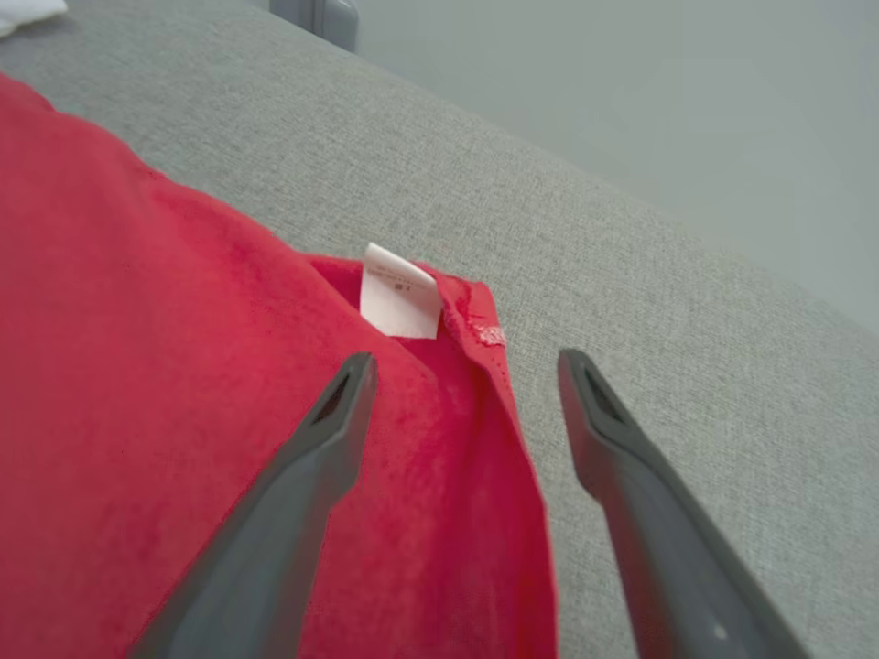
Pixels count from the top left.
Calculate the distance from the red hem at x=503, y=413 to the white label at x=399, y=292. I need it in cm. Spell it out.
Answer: Five centimetres
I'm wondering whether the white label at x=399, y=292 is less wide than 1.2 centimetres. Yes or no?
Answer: No
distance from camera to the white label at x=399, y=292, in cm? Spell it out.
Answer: Fourteen centimetres
